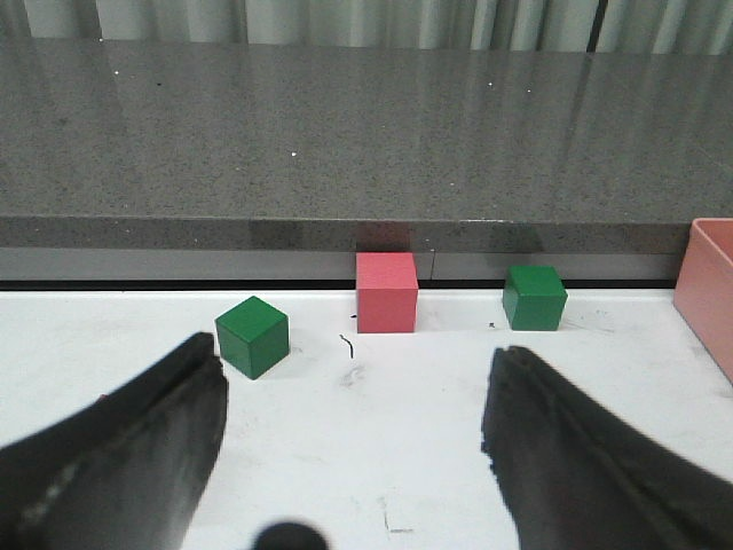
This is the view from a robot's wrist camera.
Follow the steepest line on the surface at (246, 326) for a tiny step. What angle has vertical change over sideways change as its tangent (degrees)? 1
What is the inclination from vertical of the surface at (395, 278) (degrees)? 90
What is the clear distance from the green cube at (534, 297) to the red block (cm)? 9.8
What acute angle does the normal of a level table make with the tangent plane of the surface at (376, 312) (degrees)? 3
